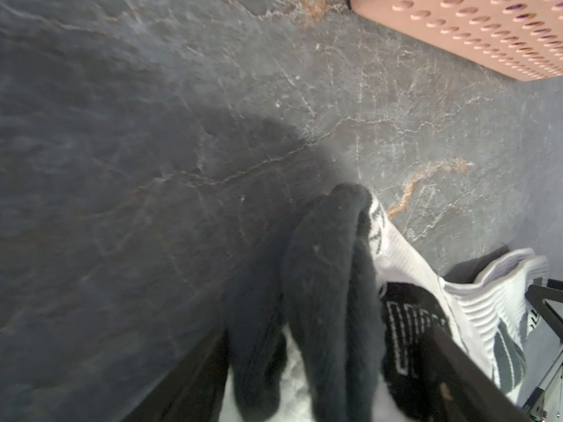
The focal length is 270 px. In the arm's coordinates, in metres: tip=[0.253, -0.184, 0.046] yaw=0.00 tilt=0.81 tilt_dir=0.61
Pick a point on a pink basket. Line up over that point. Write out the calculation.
Pink basket: pixel (515, 11)
Going straight down, the gripper lands at: (274, 311)
Error right in the image ~ 0.102 m
Error up in the image ~ 0.130 m
Image right, in the arm's axes = (cos(yaw), sin(yaw)) = (cos(0.00), sin(0.00)) = (1.000, 0.000)
Image up, in the arm's axes = (-sin(yaw), cos(yaw)) = (0.000, 1.000)
Move = error right * image right + error up * image up = 0.102 * (1.000, 0.000) + 0.130 * (0.000, 1.000) = (0.102, 0.130) m
New position = tip + move = (0.253, -0.184) + (0.102, 0.130) = (0.355, -0.054) m
Distance to move = sqrt(0.102**2 + 0.130**2) = 0.165 m
Lined up before the move (within 0.02 m)? 0.165 >= 0.02, so no
